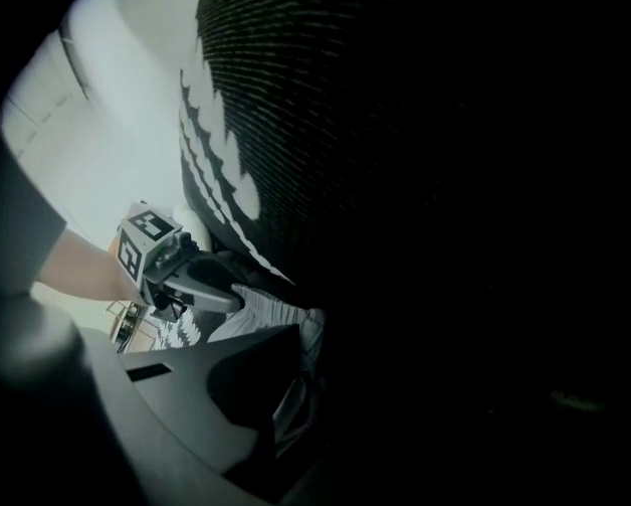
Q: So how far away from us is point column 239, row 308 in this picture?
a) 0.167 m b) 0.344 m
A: a
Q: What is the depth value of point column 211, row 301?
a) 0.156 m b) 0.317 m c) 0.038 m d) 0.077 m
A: a
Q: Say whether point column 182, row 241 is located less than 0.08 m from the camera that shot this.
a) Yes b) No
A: b
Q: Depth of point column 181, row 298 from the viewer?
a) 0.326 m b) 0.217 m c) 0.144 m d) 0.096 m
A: c
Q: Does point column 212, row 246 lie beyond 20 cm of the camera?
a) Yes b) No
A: a
